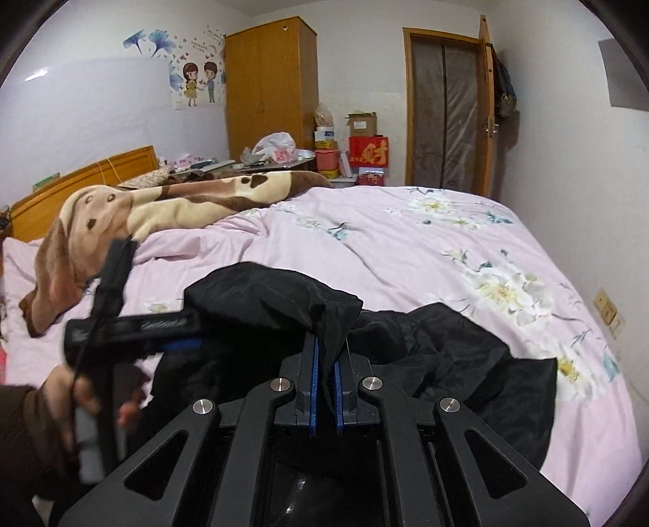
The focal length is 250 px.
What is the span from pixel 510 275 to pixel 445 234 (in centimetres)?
24.5

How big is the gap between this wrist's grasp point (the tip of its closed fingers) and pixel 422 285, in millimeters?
359

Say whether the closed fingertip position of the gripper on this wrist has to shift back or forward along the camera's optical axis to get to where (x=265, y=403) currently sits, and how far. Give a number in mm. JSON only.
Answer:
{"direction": "back", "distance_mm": 58}

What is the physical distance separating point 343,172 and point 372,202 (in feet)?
5.566

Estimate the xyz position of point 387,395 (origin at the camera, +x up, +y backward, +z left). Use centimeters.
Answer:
(-4.1, -7.4, -2.2)

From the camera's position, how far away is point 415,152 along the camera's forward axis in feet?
7.935

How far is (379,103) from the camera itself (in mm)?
2075

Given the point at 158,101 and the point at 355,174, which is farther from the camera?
the point at 355,174

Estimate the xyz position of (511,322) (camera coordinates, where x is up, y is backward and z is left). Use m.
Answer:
(-0.080, -0.308, -0.301)

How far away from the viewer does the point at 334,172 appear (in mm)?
2334

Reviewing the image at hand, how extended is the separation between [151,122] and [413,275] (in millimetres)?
1987

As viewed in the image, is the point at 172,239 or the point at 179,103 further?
the point at 179,103

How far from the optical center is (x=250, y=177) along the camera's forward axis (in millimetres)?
955

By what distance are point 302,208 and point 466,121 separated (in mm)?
2512

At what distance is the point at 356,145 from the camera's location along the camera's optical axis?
88.65 inches

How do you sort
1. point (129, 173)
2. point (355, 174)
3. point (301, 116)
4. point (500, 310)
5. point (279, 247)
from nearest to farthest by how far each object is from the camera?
point (500, 310) < point (279, 247) < point (129, 173) < point (301, 116) < point (355, 174)

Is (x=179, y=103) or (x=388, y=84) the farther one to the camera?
(x=388, y=84)

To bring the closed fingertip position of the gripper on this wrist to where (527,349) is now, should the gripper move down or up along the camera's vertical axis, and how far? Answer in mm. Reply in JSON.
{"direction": "down", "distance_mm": 74}

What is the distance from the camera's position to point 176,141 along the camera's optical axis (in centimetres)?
155.2

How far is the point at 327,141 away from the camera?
2249 millimetres

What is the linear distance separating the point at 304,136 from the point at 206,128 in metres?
0.921

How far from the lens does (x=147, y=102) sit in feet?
3.799

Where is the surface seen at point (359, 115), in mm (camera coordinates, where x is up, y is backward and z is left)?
(1551, -2112, -363)

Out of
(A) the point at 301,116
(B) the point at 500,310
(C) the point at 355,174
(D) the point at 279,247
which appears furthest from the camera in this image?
(C) the point at 355,174

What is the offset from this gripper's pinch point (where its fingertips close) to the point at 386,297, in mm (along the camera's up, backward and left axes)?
(-7, -291, -110)

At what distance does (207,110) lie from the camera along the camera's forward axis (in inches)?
69.72

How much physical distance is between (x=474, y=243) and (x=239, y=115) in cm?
236.8
